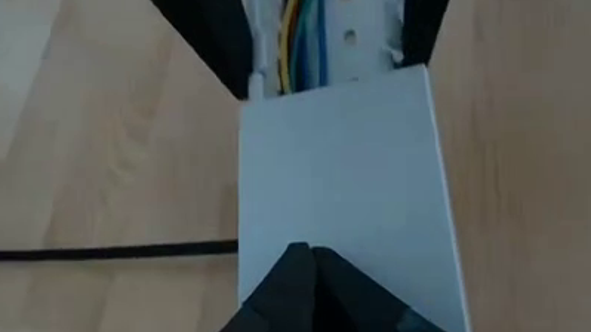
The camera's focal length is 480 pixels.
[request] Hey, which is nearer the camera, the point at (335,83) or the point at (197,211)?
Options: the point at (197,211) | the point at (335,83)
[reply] the point at (335,83)
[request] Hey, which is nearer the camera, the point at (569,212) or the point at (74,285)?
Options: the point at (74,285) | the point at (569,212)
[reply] the point at (569,212)
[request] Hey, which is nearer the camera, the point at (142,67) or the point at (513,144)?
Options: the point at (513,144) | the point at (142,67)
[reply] the point at (513,144)
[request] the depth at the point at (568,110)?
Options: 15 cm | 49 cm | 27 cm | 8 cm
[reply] 15 cm
